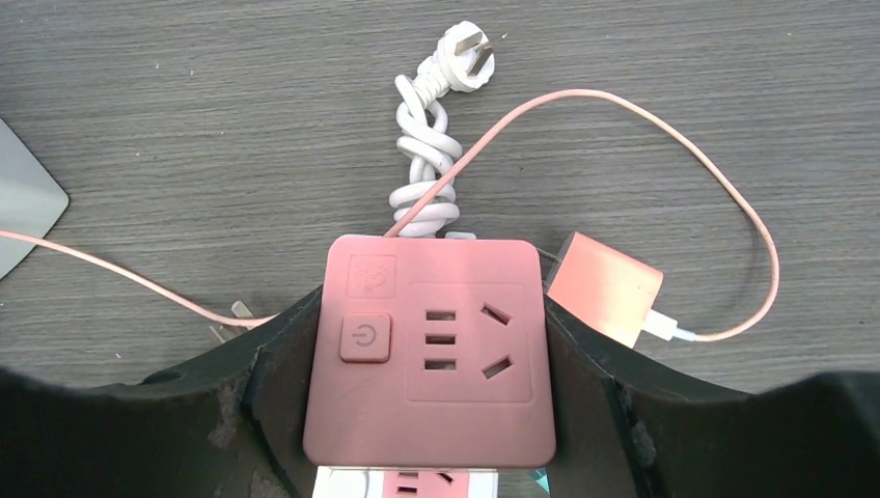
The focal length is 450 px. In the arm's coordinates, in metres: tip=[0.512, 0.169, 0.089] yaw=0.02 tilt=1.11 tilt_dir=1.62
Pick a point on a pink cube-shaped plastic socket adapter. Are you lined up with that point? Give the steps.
Pink cube-shaped plastic socket adapter: pixel (429, 393)
Where the gripper would land, going straight down: (433, 301)
Error right in the picture ≈ 0.001 m
Error up in the picture ≈ -0.027 m
Picture right, in the arm's axes = (cos(yaw), sin(yaw)) = (cos(0.02), sin(0.02)) = (1.000, 0.020)
Picture up, in the arm's axes = (-sin(yaw), cos(yaw)) = (-0.020, 1.000)
Move = error right × picture right + error up × picture up = 0.001 × (1.000, 0.020) + (-0.027) × (-0.020, 1.000) = (0.002, -0.027) m
New position = tip + move = (0.512, 0.169) + (0.002, -0.027) = (0.514, 0.142) m
Distance to move = √(0.002² + (-0.027)²) = 0.027 m
Lined up (within 0.02 m)? 0.027 ≥ 0.02, so no
